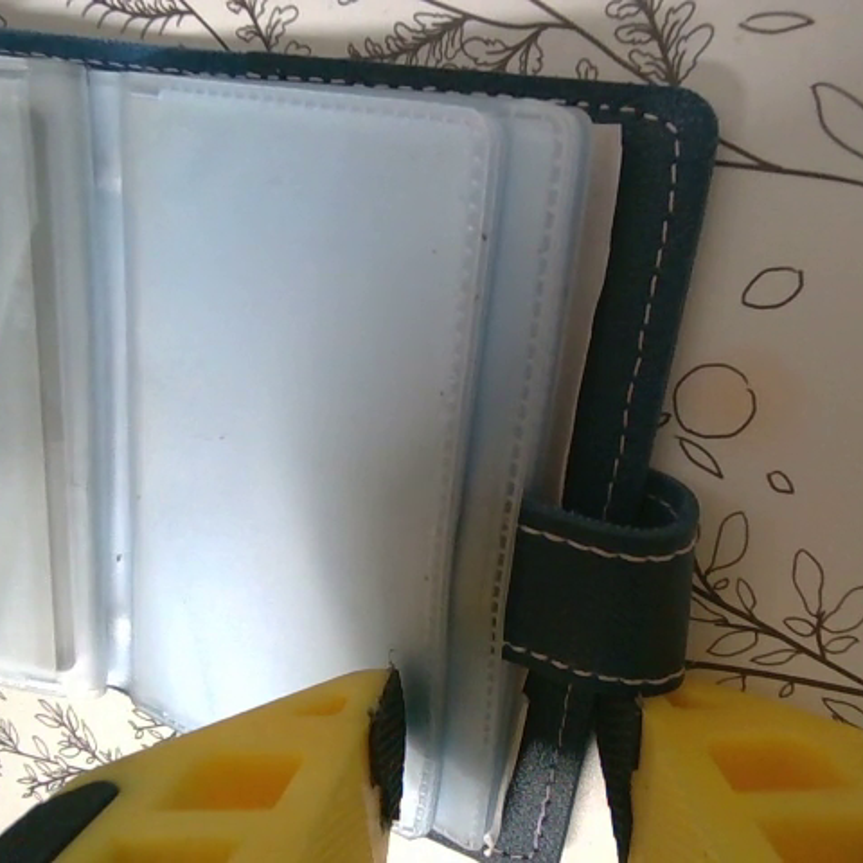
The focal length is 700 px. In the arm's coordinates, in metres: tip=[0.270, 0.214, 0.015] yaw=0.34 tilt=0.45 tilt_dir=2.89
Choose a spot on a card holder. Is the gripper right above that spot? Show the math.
Card holder: pixel (667, 126)
Spot straight below the gripper: (505, 698)
Gap right in the image ≈ 0.020 m
Gap up in the image ≈ 0.069 m
Image right, in the arm's axes = (cos(yaw), sin(yaw)) = (cos(0.34), sin(0.34)) = (0.943, 0.333)
Image up, in the arm's axes = (-sin(yaw), cos(yaw)) = (-0.333, 0.943)
Move = gap right × image right + gap up × image up = 0.020 × (0.943, 0.333) + 0.069 × (-0.333, 0.943) = (-0.004, 0.072) m
New position = tip + move = (0.270, 0.214) + (-0.004, 0.072) = (0.266, 0.286) m
Distance to move = √((-0.004)² + 0.072²) = 0.072 m
Lined up (within 0.02 m)? 0.072 ≥ 0.02, so no
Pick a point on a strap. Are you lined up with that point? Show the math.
Strap: pixel (601, 592)
Spot straight below the gripper: (505, 698)
Gap right in the image ≈ 0.015 m
Gap up in the image ≈ 0.022 m
Image right, in the arm's axes = (cos(yaw), sin(yaw)) = (cos(0.34), sin(0.34)) = (0.943, 0.333)
Image up, in the arm's axes = (-sin(yaw), cos(yaw)) = (-0.333, 0.943)
Move = gap right × image right + gap up × image up = 0.015 × (0.943, 0.333) + 0.022 × (-0.333, 0.943) = (0.007, 0.026) m
New position = tip + move = (0.270, 0.214) + (0.007, 0.026) = (0.277, 0.240) m
Distance to move = √(0.007² + 0.026²) = 0.027 m
Lined up (within 0.02 m)? 0.027 ≥ 0.02, so no
